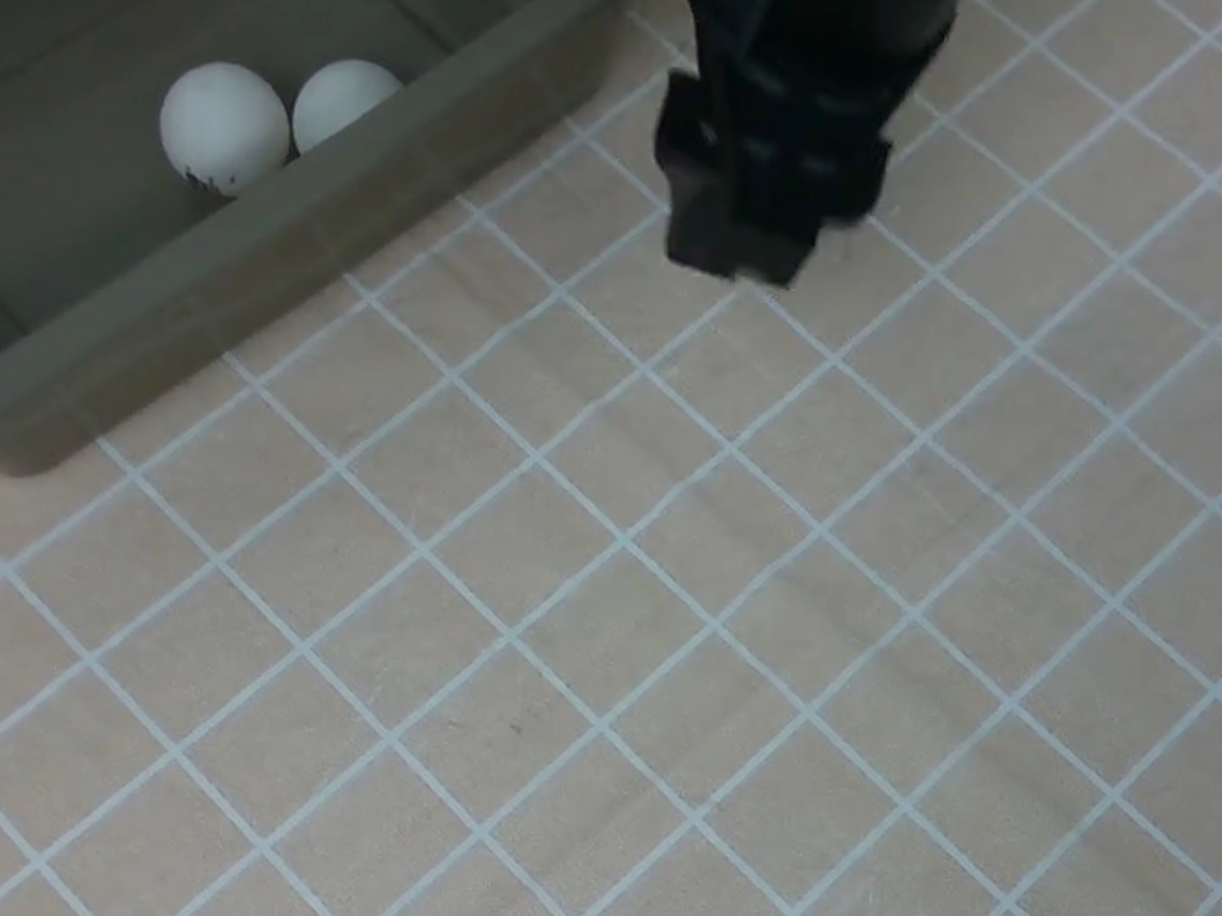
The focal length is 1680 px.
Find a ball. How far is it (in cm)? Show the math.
Position in the image: (222, 111)
Edge pixels: (170, 158), (275, 93)
Apparent span = sqrt((275 - 170)**2 + (158 - 93)**2) = 123 px
Actual span ~ 3.8 cm
Distance = focal length * actual span / apparent span = 1680 * 3.8 / 123 = 51.9 cm
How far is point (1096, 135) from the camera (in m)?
0.579
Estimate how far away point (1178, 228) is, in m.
0.566
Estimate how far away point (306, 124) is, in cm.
53.2
